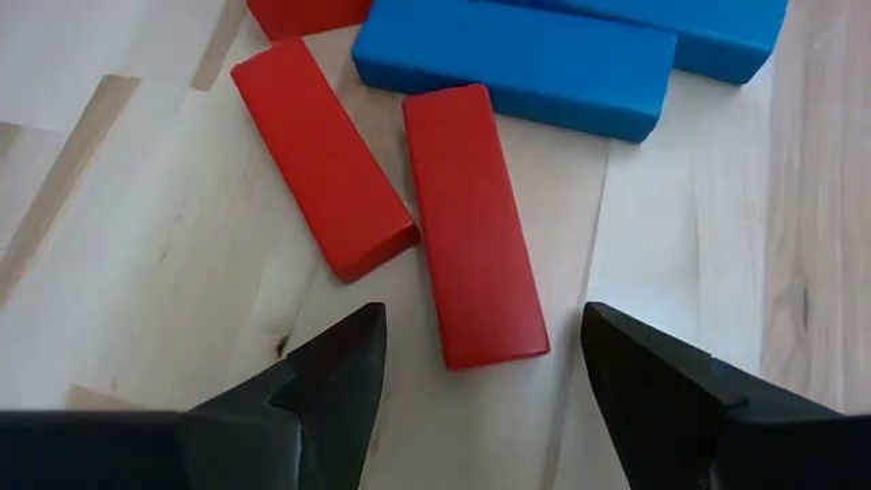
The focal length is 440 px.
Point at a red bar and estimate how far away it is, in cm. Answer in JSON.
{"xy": [491, 320], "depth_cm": 10.4}
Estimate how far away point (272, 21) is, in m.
0.146
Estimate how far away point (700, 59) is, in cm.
12.8
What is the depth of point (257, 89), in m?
0.130
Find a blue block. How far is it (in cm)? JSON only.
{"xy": [573, 70], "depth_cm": 12.3}
